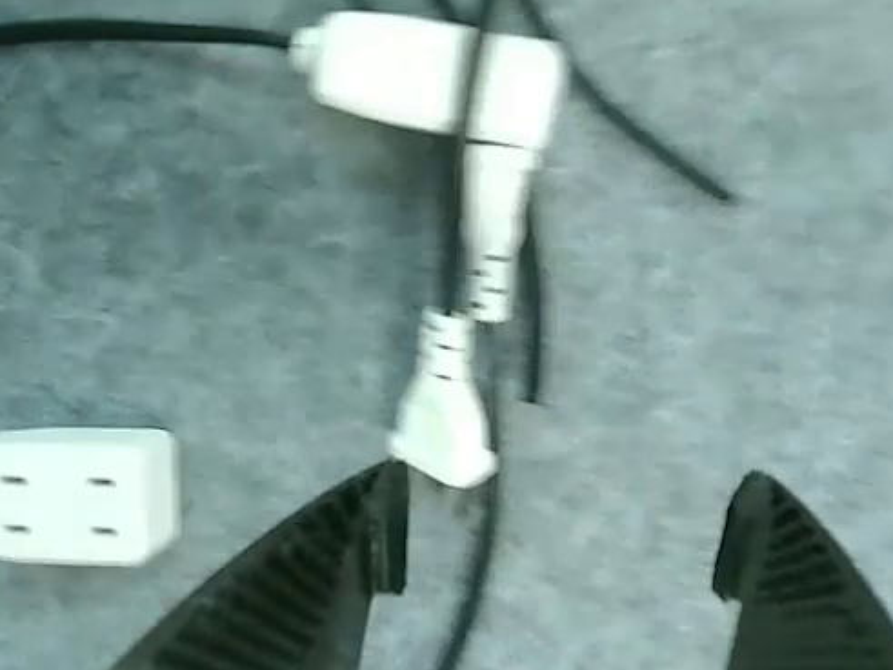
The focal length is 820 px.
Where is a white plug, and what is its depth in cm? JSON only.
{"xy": [70, 497], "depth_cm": 19.2}
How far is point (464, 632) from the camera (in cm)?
20.7
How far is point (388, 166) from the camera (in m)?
0.195
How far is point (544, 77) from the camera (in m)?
0.163
